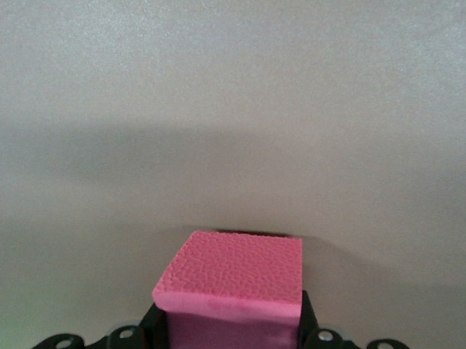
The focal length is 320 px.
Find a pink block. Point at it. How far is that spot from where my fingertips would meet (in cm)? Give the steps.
Where the fingertips would meet: pixel (234, 315), depth ≈ 16.4 cm
Pink block: pixel (229, 292), depth ≈ 13.3 cm
Ahead = object depth - fingertip depth = 13.3 - 16.4 = -3.1 cm
Right of the fingertips ≈ 0.0 cm
Down from the fingertips ≈ -2.2 cm
Total distance = sqrt(ahead^2 + right^2 + down^2) = sqrt((-3.1)^2 + 0.0^2 + (-2.2)^2) = 3.8 cm
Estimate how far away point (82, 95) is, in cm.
18.2
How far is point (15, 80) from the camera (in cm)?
18.5
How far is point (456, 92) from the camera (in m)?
0.153
